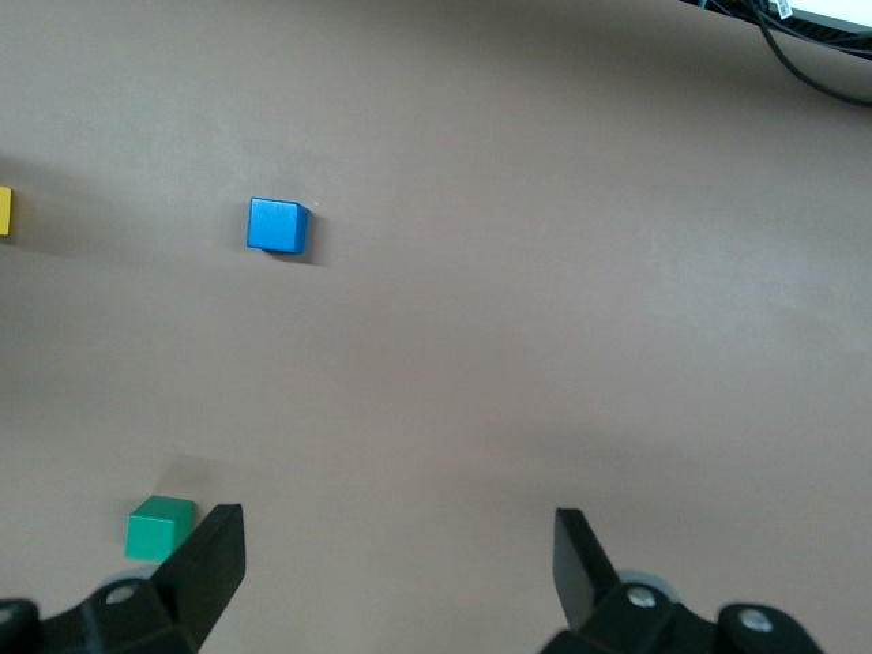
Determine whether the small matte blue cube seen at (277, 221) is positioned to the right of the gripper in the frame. No.
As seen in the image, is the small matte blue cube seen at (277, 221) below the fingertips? No.
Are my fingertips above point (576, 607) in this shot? Yes.
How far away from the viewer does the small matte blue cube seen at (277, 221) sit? 0.526m.
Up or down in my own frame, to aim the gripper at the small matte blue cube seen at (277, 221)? Up.
